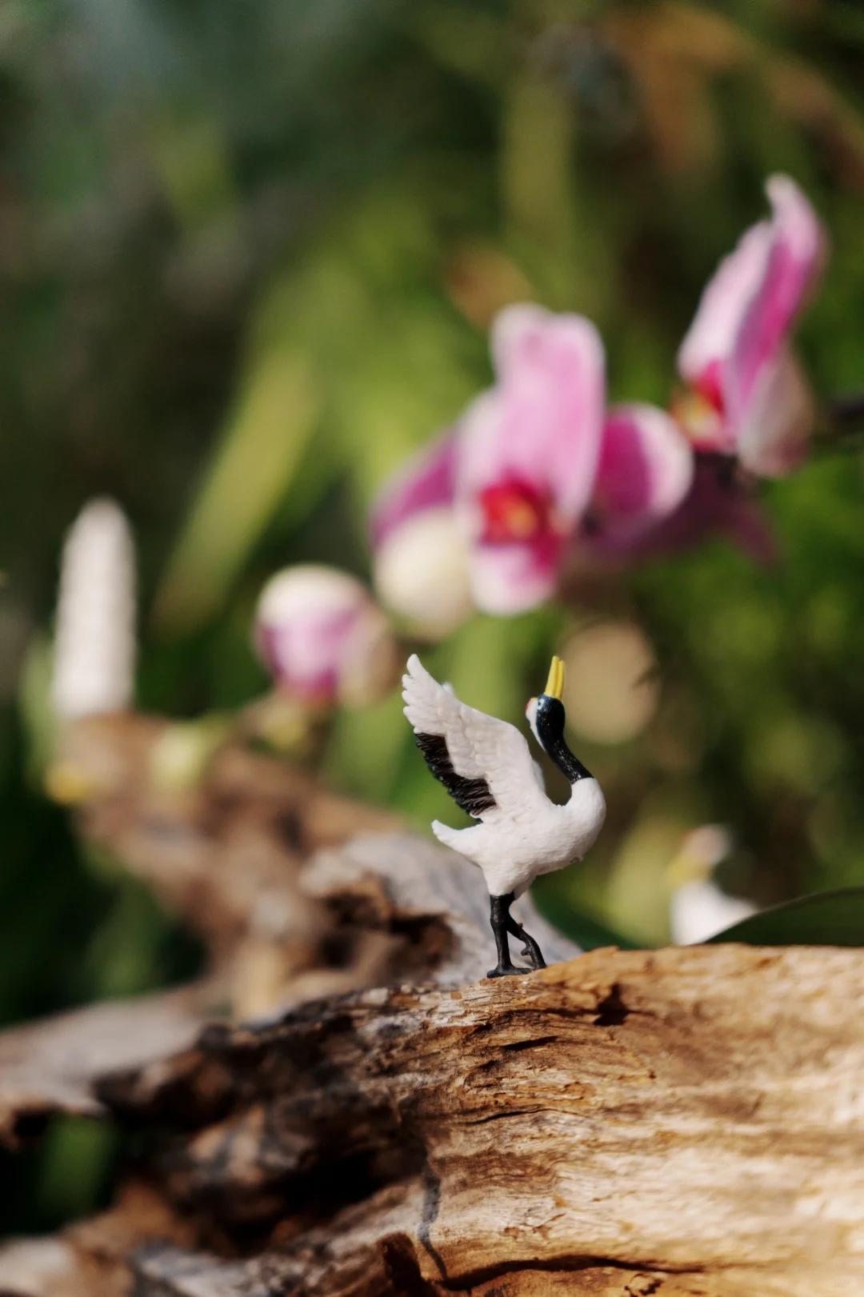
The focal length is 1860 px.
Compare the depth of the miniature crane figurine located at 504,794 and the pink orchid flower located at 524,480; which is closer to the camera?
Options: the miniature crane figurine | the pink orchid flower
Answer: the miniature crane figurine
If you measured the miniature crane figurine located at 504,794 with a tape, what would you get along its longest side?
Options: 4 centimetres | 8 centimetres
Answer: 4 centimetres
